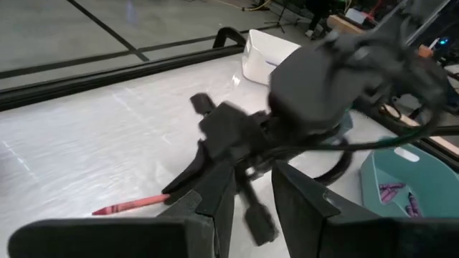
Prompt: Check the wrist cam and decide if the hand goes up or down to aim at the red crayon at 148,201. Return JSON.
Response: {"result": "down"}

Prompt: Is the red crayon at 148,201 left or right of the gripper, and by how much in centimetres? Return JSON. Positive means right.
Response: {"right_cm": -10.9}

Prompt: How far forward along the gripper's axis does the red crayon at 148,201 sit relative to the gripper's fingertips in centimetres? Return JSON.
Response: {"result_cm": 13.2}

